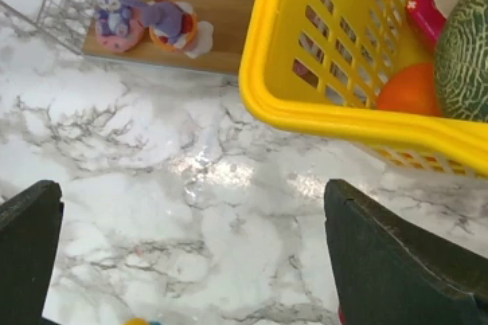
[request] is the yellow basket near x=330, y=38 left of the jaws
(A) Yes (B) No
[reply] B
[request] How far should I advance the hand so its fingertips are level with the yellow basket?
(A) 2.8 in (B) 6.1 in
[reply] B
